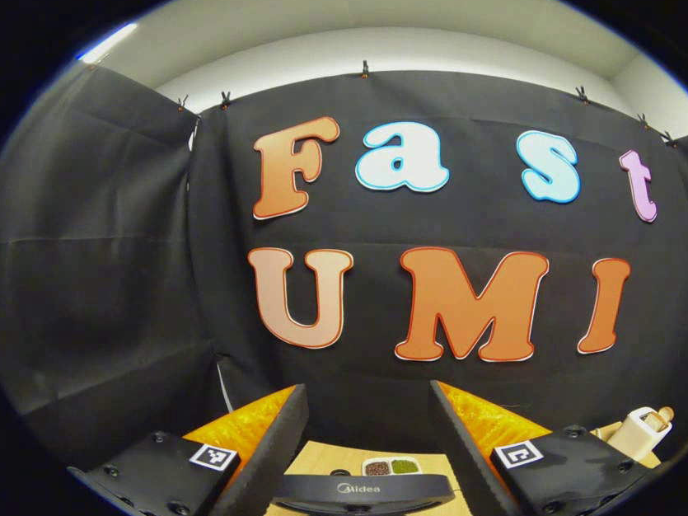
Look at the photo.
The picture puts the surface at [480, 185] at a depth of 551 mm.
Between the surface at [204, 121] and the surface at [454, 213], the one lying at greater depth is the surface at [204, 121].
The surface at [409, 188] sits 600 mm from the camera.
The distance between the lens and the surface at [464, 360] is 547 mm.
